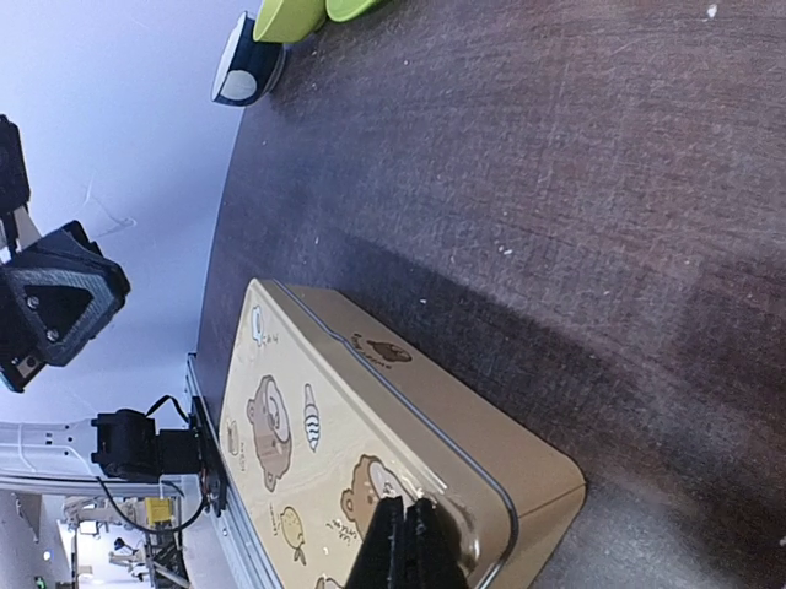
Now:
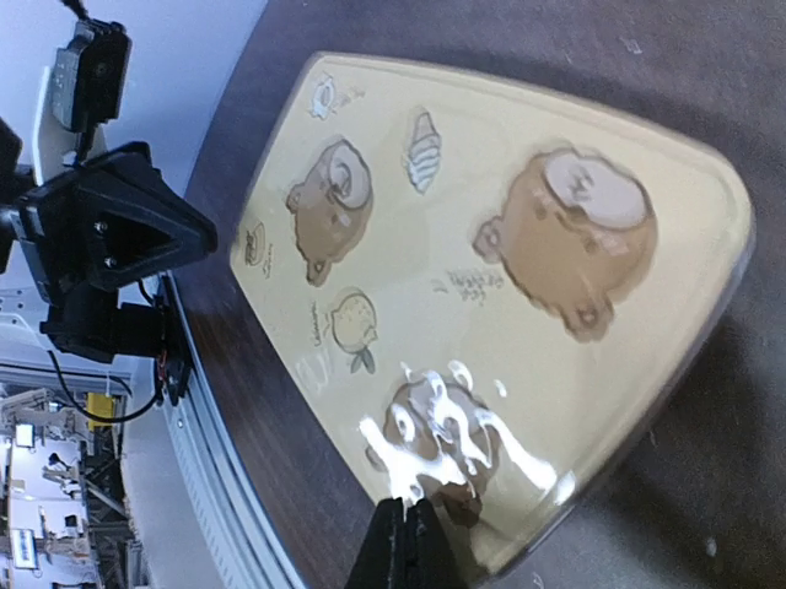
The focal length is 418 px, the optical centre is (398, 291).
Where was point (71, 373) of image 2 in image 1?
[128, 480]
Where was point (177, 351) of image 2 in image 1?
[213, 470]
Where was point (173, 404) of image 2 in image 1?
[217, 515]
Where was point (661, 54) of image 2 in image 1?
[528, 256]
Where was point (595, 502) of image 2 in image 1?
out of view
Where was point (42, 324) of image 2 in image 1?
[93, 455]
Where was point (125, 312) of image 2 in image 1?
[163, 437]
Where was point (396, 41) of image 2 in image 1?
[328, 214]
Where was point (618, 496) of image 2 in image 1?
out of view
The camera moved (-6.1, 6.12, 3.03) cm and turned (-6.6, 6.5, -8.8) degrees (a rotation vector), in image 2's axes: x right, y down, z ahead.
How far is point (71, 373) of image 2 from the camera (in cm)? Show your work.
Same point in image 1: (128, 480)
Lens distortion: too large to triangulate
Depth by eye ≈ 57.5 cm
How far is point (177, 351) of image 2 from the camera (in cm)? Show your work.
Same point in image 1: (213, 470)
Lens distortion: too large to triangulate
Depth by eye ≈ 38.6 cm
